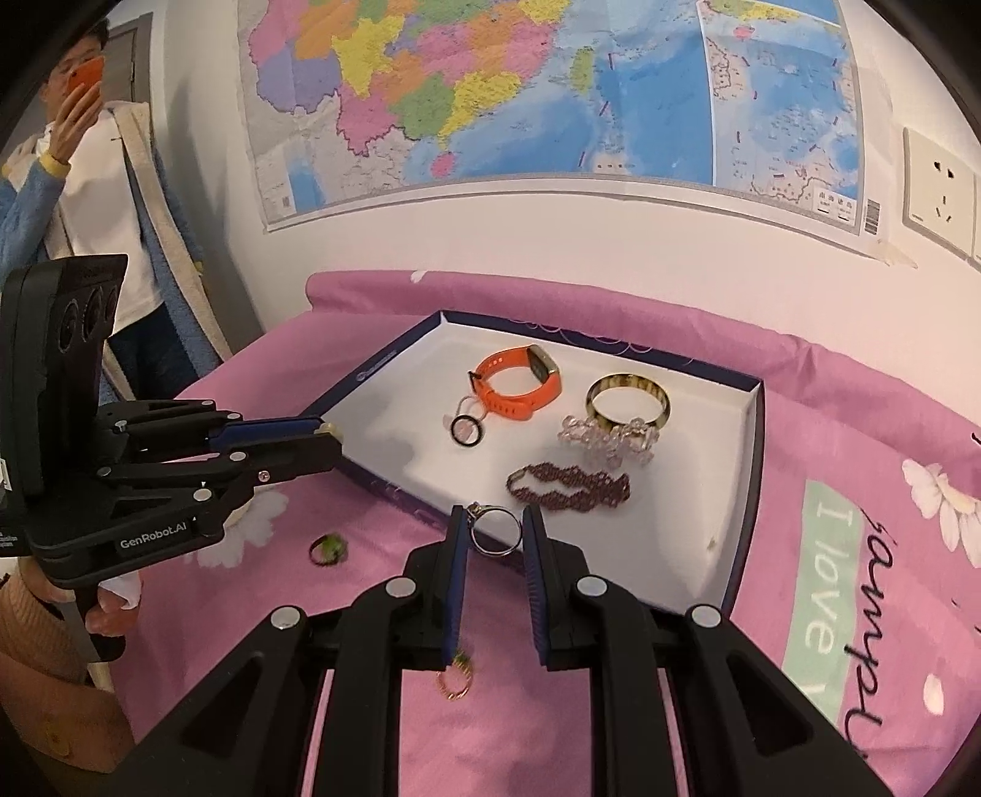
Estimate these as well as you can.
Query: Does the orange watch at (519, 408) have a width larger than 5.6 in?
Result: no
